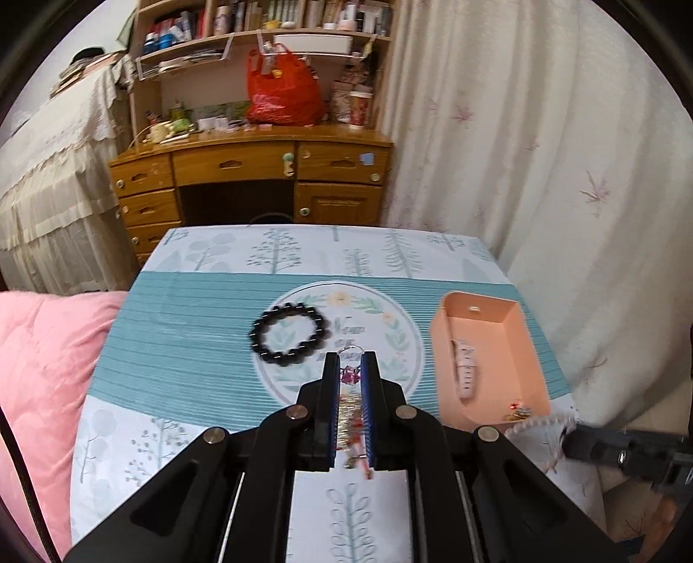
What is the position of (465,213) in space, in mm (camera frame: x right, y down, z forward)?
(309, -206, 615)

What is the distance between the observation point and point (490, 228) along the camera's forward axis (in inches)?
20.53

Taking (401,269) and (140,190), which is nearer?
(401,269)

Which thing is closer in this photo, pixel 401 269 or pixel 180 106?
pixel 401 269

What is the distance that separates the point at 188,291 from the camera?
13.45 inches

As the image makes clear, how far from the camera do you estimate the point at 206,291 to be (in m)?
0.346

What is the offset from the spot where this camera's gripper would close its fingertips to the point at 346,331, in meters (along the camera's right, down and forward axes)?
(0.002, 0.011, 0.196)

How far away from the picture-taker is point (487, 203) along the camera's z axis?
1.711 feet

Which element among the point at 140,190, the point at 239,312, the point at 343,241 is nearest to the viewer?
the point at 239,312

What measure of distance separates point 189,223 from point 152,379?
0.986 metres

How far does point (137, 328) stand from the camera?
0.927ft

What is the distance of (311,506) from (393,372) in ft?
0.564

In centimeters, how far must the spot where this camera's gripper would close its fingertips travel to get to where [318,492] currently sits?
15.7

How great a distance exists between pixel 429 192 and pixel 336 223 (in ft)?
1.593

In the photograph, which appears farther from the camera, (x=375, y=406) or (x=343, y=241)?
(x=343, y=241)

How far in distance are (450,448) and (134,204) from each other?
1295 mm

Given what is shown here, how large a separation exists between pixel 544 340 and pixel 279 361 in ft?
1.321

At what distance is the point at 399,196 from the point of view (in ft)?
2.840

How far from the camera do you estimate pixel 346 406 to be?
0.252 meters

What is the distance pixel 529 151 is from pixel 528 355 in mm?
403

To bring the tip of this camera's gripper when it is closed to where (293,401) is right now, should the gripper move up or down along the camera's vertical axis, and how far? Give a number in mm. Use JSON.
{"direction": "down", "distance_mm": 75}

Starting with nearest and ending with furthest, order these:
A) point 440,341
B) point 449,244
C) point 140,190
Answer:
1. point 440,341
2. point 449,244
3. point 140,190

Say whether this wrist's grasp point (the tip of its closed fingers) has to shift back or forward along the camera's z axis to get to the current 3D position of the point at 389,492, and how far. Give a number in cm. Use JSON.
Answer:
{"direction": "forward", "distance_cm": 6.4}

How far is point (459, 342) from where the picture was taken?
262 mm

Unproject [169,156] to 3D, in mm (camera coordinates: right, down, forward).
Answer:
(-671, -521, 753)

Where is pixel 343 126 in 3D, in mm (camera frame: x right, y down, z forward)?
(-8, -733, 1007)

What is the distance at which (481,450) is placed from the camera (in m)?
0.056
